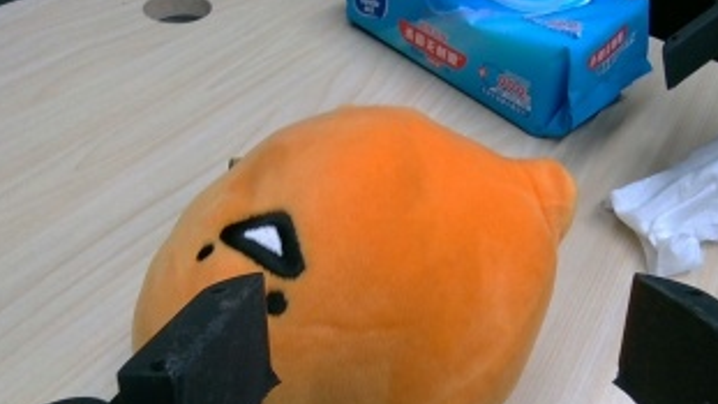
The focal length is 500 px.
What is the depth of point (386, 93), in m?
0.347
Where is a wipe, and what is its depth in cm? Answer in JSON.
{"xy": [689, 206], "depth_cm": 27.2}
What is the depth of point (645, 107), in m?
0.371
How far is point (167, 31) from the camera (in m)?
0.364
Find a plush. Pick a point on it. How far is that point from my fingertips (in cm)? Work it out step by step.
Where the fingertips would meet: at (444, 303), depth ~ 11.4 cm
Plush: at (400, 229), depth ~ 13.1 cm
Ahead = object depth - fingertip depth = 13.1 - 11.4 = 1.7 cm
Right of the fingertips ~ -1.0 cm
Down from the fingertips ~ -1.8 cm
Straight-line distance = sqrt(ahead**2 + right**2 + down**2) = sqrt(1.7**2 + (-1.0)**2 + (-1.8)**2) = 2.7 cm
